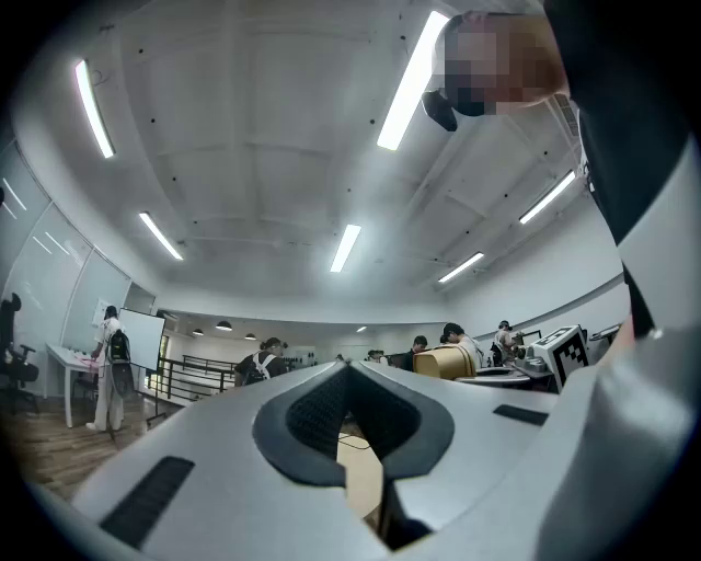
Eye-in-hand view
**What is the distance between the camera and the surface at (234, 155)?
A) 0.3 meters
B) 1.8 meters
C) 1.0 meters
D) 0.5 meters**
B) 1.8 meters

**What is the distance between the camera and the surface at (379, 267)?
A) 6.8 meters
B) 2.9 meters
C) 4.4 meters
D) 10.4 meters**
C) 4.4 meters

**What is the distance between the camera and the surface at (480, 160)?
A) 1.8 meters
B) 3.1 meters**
A) 1.8 meters

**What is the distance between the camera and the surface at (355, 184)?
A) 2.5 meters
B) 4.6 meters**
A) 2.5 meters

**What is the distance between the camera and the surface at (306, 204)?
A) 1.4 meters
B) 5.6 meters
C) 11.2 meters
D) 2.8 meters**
D) 2.8 meters

